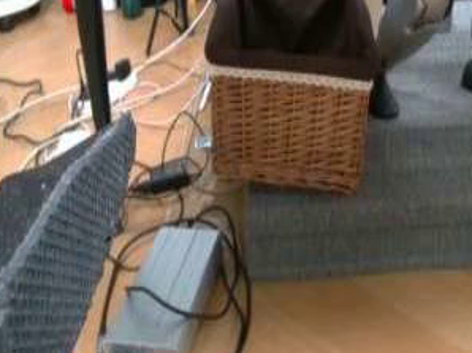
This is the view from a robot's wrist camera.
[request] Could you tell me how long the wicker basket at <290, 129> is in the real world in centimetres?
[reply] Looks like 29.4 cm.
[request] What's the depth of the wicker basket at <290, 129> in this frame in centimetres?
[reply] Maybe 98.6 cm.
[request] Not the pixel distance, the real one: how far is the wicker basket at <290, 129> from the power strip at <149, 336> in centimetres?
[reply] Best guess: 37.6 cm.
